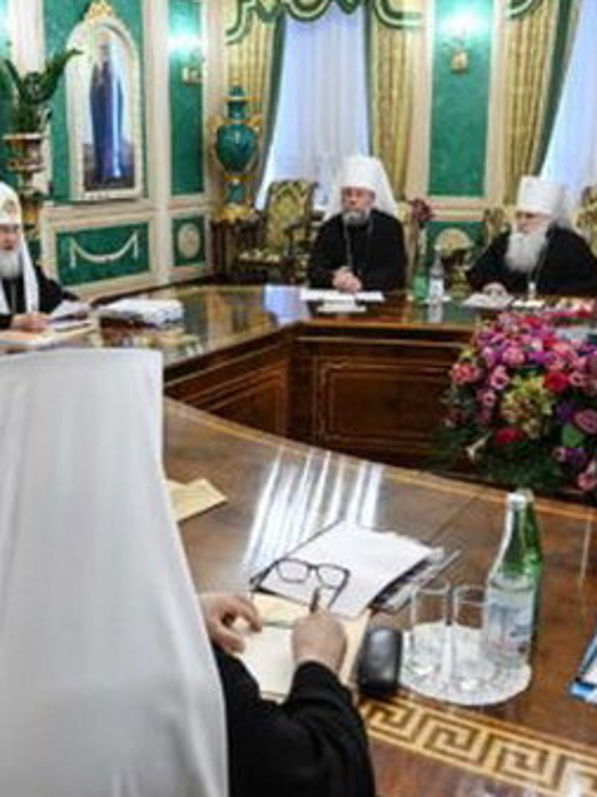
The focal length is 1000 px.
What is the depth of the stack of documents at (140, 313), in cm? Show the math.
Edge pixels: (96, 309), (184, 314)
Real span ≈ 39.1 cm
Span in the image = √((184 − 96)² + (314 − 309)²) = 88 px
Distance from the camera = focal length × real span ÷ span in the image = 1000 × 39.1 ÷ 88 = 444.3 cm
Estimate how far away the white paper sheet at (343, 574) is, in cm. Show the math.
Edge pixels: (253, 585), (433, 549)
Real span ≈ 36.1 cm
Span in the image = √((433 − 253)² + (585 − 549)²) = 184 px
Distance from the camera = focal length × real span ÷ span in the image = 1000 × 36.1 ÷ 184 = 196.2 cm
